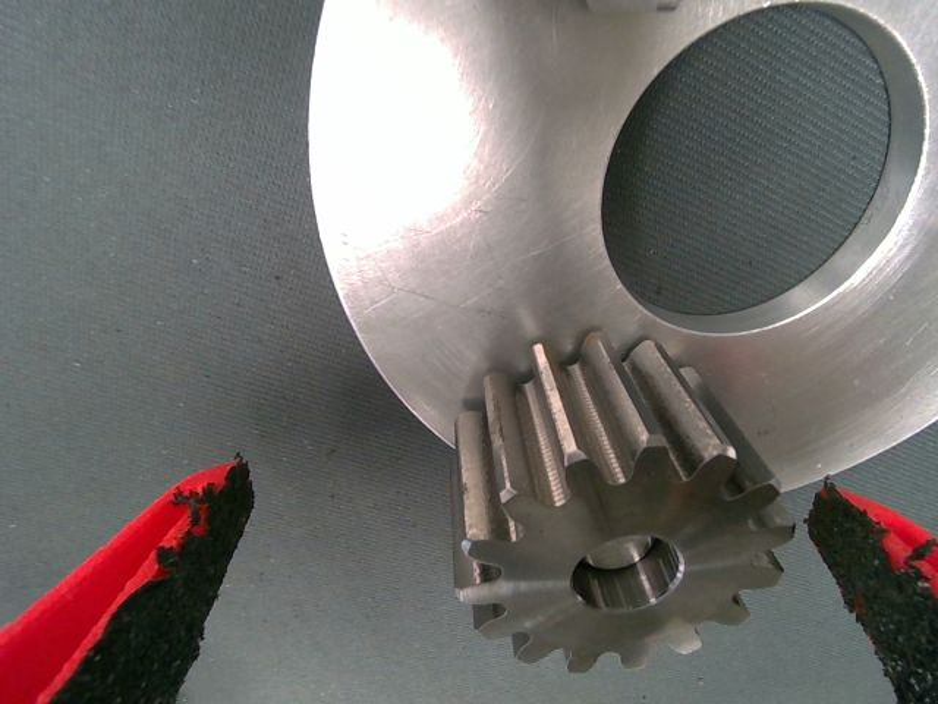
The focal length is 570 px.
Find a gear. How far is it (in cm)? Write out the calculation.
Location: (613, 524)
Edge pixels: (459, 597), (730, 424)
Span in the image = √((730 - 459)² + (597 - 424)²) = 322 px
True span ≈ 4.8 cm
Depth = focal length × true span / span in the image = 570 × 4.8 / 322 = 8.5 cm
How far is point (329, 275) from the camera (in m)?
0.10
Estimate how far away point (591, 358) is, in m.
0.10
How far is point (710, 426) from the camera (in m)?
0.08
